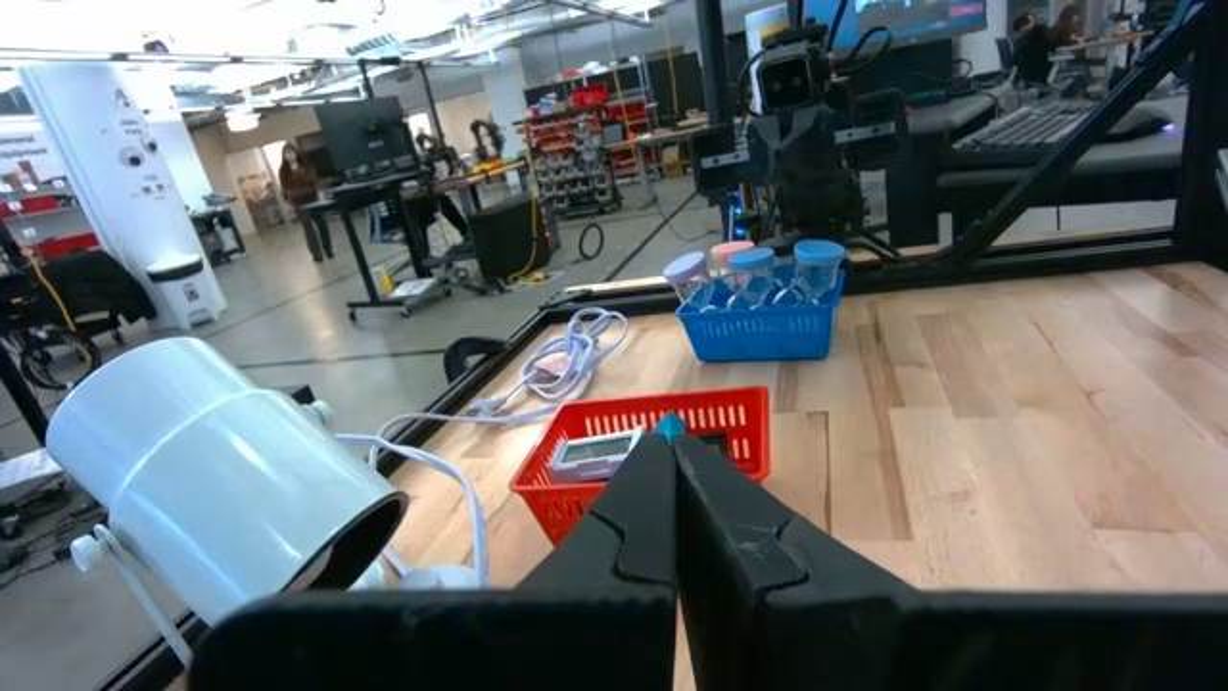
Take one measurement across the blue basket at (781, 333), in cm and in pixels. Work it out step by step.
Real size ≈ 13.8 cm
Edges: (693, 346), (835, 314)
Apparent size = √((835 - 693)² + (346 - 314)²) = 146 px
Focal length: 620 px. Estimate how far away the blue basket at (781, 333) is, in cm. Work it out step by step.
Depth = focal length × real size / apparent size = 620 × 13.8 / 146 = 58.6 cm
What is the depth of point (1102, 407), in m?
0.42
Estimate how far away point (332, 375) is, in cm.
345.9
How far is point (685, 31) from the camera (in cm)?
492.6
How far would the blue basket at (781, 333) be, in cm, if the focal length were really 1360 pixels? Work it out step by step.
Depth = focal length × real size / apparent size = 1360 × 13.8 / 146 = 128.5 cm
